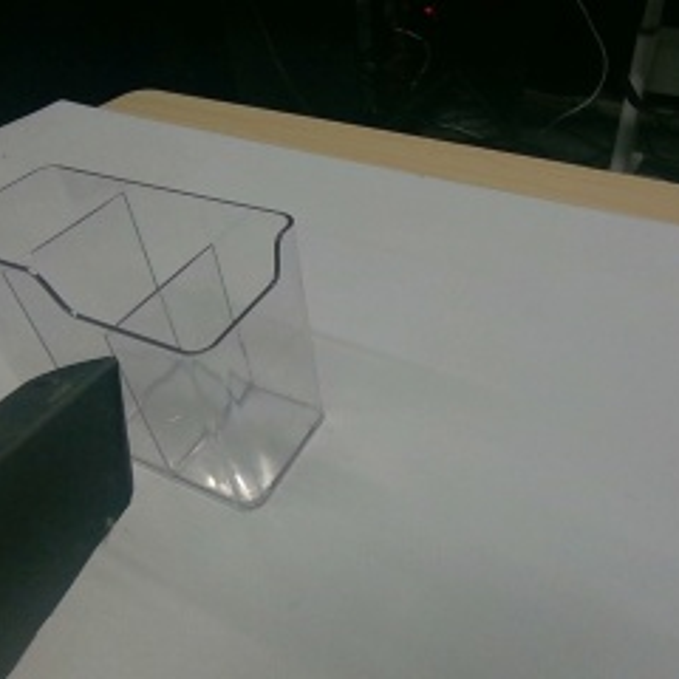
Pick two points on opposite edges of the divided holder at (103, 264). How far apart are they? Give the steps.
Real size ≈ 16.0 cm
Edge pixels: (3, 190), (322, 415)
Size in the image = sqrt((322 - 3)^2 + (415 - 190)^2) = 390 px
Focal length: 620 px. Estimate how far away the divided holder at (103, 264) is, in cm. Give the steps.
Distance = focal length * real size / size in the image = 620 * 16.0 / 390 = 25.4 cm
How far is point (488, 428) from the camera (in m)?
0.27
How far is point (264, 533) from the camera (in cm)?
23.7
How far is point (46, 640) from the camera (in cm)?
21.3
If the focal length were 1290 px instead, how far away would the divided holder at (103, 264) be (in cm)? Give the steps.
Distance = focal length * real size / size in the image = 1290 * 16.0 / 390 = 52.9 cm
